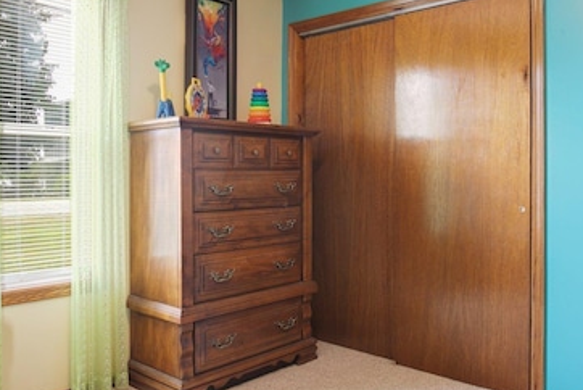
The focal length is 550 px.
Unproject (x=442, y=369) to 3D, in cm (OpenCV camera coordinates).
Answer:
(82, 95, 302)

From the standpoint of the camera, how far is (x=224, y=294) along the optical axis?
2.77 metres

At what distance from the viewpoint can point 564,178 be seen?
260cm

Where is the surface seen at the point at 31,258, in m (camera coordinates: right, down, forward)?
(-1.22, 0.30, 2.57)

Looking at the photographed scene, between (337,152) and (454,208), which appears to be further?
(337,152)

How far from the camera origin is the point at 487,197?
9.29 ft

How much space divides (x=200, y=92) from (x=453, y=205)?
152 centimetres

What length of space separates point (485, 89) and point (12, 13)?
2315mm

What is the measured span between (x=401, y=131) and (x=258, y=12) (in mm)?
1292

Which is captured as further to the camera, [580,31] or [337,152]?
[337,152]

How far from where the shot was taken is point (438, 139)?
9.90 feet

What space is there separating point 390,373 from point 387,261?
0.63 metres

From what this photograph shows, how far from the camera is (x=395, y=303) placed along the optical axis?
324 cm

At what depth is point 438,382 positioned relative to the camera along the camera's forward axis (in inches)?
115

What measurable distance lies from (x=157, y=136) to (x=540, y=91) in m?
1.87

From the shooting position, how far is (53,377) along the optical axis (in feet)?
8.64

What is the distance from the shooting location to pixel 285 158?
3089mm

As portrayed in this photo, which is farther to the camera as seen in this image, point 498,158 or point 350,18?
point 350,18

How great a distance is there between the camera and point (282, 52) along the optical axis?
12.5 feet

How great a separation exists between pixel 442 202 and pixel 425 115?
49 centimetres

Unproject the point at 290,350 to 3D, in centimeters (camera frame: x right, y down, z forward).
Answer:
(-1, 87, 310)
